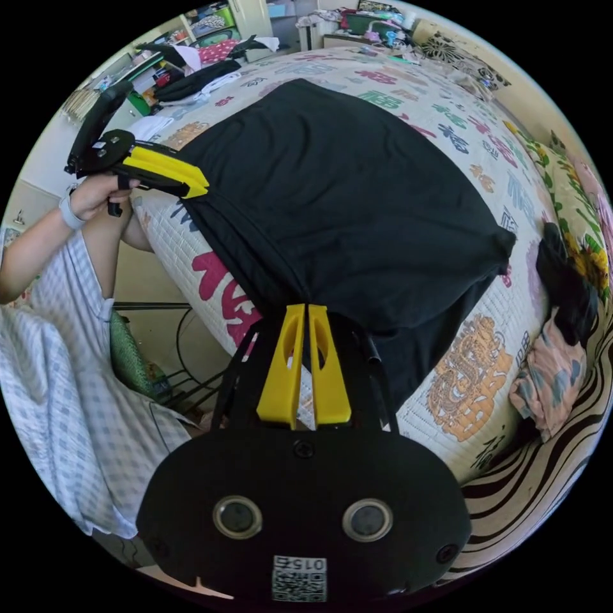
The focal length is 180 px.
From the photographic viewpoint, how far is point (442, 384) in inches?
7.25

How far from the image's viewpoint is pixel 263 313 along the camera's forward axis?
0.20m

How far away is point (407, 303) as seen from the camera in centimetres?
17.2

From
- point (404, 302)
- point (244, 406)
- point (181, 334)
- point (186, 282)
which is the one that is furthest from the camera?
point (181, 334)

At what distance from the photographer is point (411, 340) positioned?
0.590 feet

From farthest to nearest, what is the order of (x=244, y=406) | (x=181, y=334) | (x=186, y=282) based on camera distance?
(x=181, y=334) → (x=186, y=282) → (x=244, y=406)

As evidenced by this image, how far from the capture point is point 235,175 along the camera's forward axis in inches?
7.87

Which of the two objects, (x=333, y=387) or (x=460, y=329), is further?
(x=460, y=329)

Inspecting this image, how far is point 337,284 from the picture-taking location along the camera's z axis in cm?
18.3

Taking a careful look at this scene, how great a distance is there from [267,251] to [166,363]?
3.031ft

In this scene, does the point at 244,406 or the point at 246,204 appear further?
the point at 246,204

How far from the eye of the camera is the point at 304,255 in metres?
0.19

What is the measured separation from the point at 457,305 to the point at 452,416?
16.4cm

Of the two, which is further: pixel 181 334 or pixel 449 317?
pixel 181 334

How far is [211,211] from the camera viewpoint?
20.6cm

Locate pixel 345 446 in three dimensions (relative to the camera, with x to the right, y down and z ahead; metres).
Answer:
(0.012, 0.041, 0.045)

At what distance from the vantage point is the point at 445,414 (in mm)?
181

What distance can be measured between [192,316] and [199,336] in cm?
10.1

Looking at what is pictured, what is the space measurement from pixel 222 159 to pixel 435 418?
492 mm

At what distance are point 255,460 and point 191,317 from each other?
34.65 inches

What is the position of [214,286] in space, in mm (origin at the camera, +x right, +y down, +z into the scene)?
(-120, -32, 213)

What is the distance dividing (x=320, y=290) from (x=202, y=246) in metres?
0.17

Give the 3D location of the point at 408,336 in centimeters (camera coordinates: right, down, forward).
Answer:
(11.4, 2.9, 18.0)
